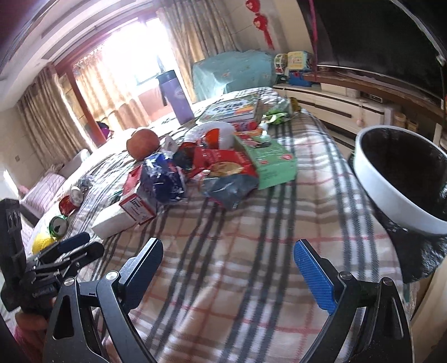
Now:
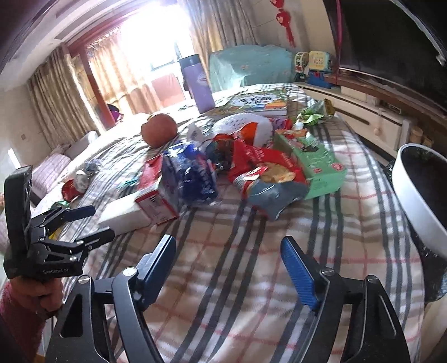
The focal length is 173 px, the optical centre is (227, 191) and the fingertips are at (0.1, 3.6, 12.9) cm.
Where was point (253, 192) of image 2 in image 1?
[215, 189]
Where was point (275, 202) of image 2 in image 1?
[231, 194]
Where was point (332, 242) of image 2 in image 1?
[283, 225]
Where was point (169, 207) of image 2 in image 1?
[147, 207]
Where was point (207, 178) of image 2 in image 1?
[176, 181]
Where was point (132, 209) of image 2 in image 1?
[118, 213]
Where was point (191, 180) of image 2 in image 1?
[162, 183]
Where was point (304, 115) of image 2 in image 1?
[269, 115]
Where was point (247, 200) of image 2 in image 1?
[210, 195]
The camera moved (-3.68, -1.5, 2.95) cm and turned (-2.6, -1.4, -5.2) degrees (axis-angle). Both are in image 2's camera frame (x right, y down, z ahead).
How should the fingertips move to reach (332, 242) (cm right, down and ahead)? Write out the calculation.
Same point in image 1: (283, 225)
Lens distortion: too large to triangulate
Estimated depth ≈ 12.5 cm
Right of the camera ≈ 9.1 cm
Down from the camera ≈ 4.4 cm
From the fingertips = (right, down, depth) - fingertips = (9.1, 4.4, 12.5) - (0.1, 3.6, 12.9) = (9.0, 0.8, -0.4) cm
Between the fingers? no
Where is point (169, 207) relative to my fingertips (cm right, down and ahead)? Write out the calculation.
Same point in image 1: (147, 207)
Lens distortion: too large to triangulate
Estimated depth ≈ 17.9 cm
Right of the camera ≈ -6.3 cm
Down from the camera ≈ 1.7 cm
From the fingertips = (right, down, depth) - fingertips = (-6.3, 1.7, 17.9) - (0.1, 3.6, 12.9) = (-6.4, -1.9, 5.0) cm
Between the fingers? no
